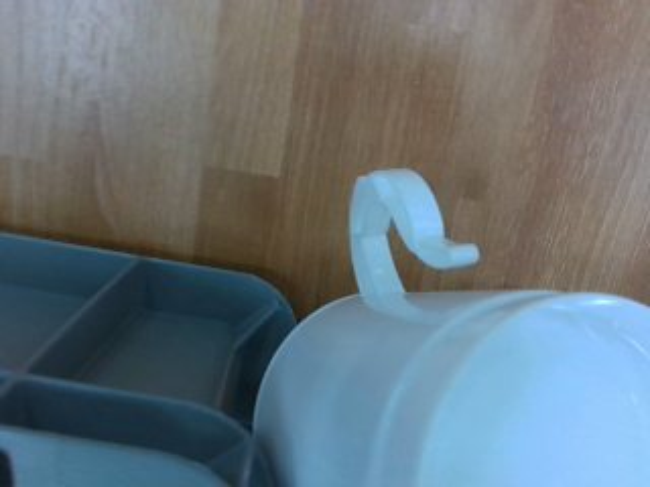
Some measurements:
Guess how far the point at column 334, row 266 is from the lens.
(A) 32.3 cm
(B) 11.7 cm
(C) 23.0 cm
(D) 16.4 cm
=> C
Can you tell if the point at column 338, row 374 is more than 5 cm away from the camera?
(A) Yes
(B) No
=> A
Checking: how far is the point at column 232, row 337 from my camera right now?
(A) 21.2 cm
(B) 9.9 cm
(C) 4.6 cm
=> A
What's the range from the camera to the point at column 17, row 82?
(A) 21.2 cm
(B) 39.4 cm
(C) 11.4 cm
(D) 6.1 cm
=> A
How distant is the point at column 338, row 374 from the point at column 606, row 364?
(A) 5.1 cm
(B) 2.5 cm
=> A
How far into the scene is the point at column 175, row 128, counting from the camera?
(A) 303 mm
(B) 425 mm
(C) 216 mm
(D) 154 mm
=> C
